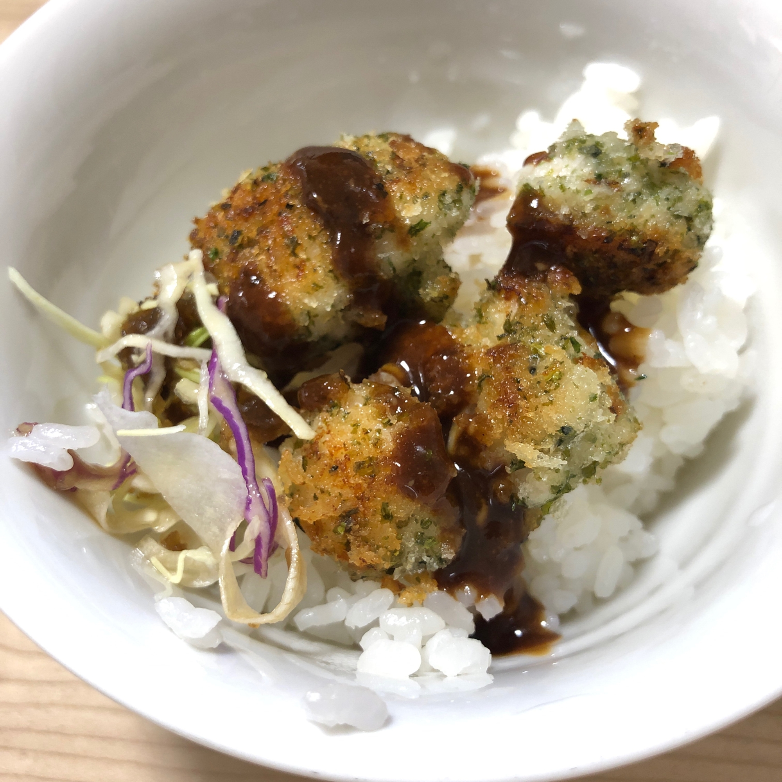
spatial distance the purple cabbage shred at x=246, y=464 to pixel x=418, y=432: 2.8 centimeters.
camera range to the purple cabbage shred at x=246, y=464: 15.7 centimeters.
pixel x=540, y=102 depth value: 19.9 centimeters.
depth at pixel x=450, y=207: 16.1 centimeters.
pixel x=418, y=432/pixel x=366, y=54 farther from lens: Pixel x=366, y=54.
